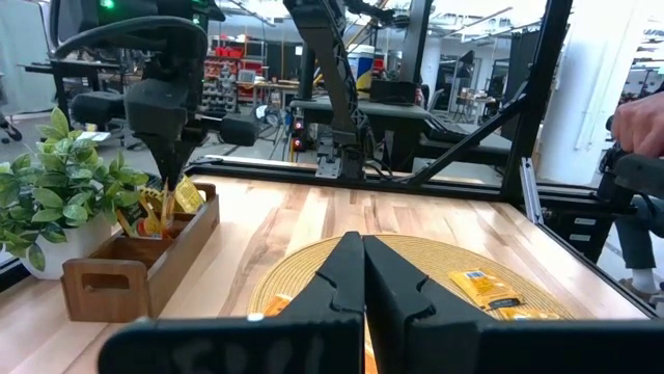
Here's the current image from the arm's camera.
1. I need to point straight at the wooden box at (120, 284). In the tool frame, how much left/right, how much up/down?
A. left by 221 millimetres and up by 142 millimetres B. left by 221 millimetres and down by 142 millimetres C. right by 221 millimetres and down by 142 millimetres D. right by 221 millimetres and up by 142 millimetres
B
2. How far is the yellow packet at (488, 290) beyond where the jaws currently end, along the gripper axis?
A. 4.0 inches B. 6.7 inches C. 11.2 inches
B
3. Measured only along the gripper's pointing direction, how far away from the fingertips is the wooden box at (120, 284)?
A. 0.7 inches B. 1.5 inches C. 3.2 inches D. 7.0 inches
D
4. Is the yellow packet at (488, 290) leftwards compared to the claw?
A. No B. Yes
A
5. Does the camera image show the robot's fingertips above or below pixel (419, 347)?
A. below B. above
B
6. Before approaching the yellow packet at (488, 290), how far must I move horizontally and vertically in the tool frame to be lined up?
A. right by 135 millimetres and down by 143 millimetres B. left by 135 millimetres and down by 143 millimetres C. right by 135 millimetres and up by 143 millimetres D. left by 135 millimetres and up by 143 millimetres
A
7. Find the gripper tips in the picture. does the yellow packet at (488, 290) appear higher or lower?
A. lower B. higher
A
